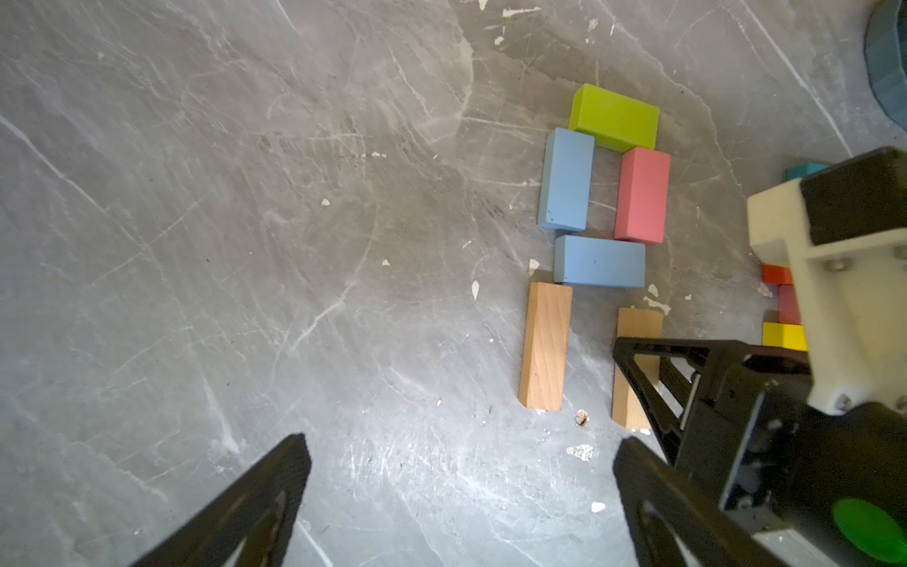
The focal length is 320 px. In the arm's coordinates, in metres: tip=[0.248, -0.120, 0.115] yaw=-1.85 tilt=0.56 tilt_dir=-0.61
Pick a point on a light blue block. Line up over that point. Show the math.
Light blue block: pixel (600, 261)
Going straight down, the gripper lands at: (422, 370)
Error right in the picture ≈ 0.117 m
Error up in the picture ≈ 0.066 m
Picture right, in the arm's axes = (cos(yaw), sin(yaw)) = (cos(-1.85), sin(-1.85)) = (-0.276, -0.961)
Picture up, in the arm's axes = (-sin(yaw), cos(yaw)) = (0.961, -0.276)
Move = error right * picture right + error up * picture up = 0.117 * (-0.276, -0.961) + 0.066 * (0.961, -0.276) = (0.031, -0.131) m
Goal = tip + move = (0.248, -0.120) + (0.031, -0.131) = (0.279, -0.251) m
Length of the move = sqrt(0.031^2 + (-0.131)^2) = 0.135 m
Already lined up (within 0.02 m)? 0.135 >= 0.02, so no
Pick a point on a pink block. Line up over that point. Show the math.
Pink block: pixel (641, 195)
Going straight down, the gripper lands at: (422, 370)
Error right in the picture ≈ 0.151 m
Error up in the picture ≈ 0.110 m
Picture right, in the arm's axes = (cos(yaw), sin(yaw)) = (cos(-1.85), sin(-1.85)) = (-0.276, -0.961)
Picture up, in the arm's axes = (-sin(yaw), cos(yaw)) = (0.961, -0.276)
Move = error right * picture right + error up * picture up = 0.151 * (-0.276, -0.961) + 0.110 * (0.961, -0.276) = (0.064, -0.175) m
Goal = tip + move = (0.248, -0.120) + (0.064, -0.175) = (0.312, -0.295) m
Length of the move = sqrt(0.064^2 + (-0.175)^2) = 0.186 m
Already lined up (within 0.02 m)? 0.186 >= 0.02, so no
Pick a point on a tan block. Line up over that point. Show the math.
Tan block: pixel (544, 346)
Going straight down, the gripper lands at: (422, 370)
Error right in the picture ≈ 0.077 m
Error up in the picture ≈ 0.014 m
Picture right, in the arm's axes = (cos(yaw), sin(yaw)) = (cos(-1.85), sin(-1.85)) = (-0.276, -0.961)
Picture up, in the arm's axes = (-sin(yaw), cos(yaw)) = (0.961, -0.276)
Move = error right * picture right + error up * picture up = 0.077 * (-0.276, -0.961) + 0.014 * (0.961, -0.276) = (-0.008, -0.078) m
Goal = tip + move = (0.248, -0.120) + (-0.008, -0.078) = (0.240, -0.198) m
Length of the move = sqrt((-0.008)^2 + (-0.078)^2) = 0.078 m
Already lined up (within 0.02 m)? 0.078 >= 0.02, so no
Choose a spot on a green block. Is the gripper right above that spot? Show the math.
Green block: pixel (613, 117)
Going straight down, the gripper lands at: (422, 370)
Error right in the picture ≈ 0.129 m
Error up in the picture ≈ 0.159 m
Picture right, in the arm's axes = (cos(yaw), sin(yaw)) = (cos(-1.85), sin(-1.85)) = (-0.276, -0.961)
Picture up, in the arm's axes = (-sin(yaw), cos(yaw)) = (0.961, -0.276)
Move = error right * picture right + error up * picture up = 0.129 * (-0.276, -0.961) + 0.159 * (0.961, -0.276) = (0.117, -0.168) m
Goal = tip + move = (0.248, -0.120) + (0.117, -0.168) = (0.365, -0.288) m
Length of the move = sqrt(0.117^2 + (-0.168)^2) = 0.205 m
Lined up (within 0.02 m)? 0.205 >= 0.02, so no
